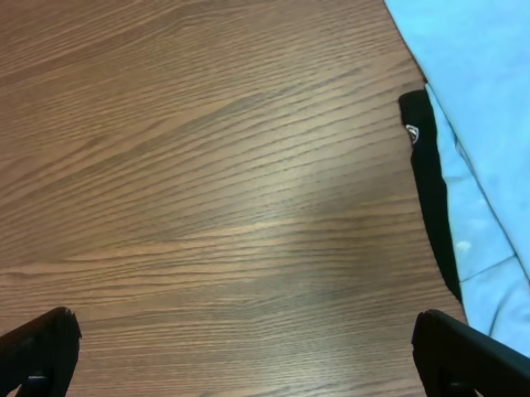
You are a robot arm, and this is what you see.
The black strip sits 30.2 centimeters from the camera.
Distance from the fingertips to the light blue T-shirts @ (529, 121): 29.3 centimeters.
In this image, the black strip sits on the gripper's right.
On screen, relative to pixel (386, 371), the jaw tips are higher.
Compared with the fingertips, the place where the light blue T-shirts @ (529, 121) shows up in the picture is higher.
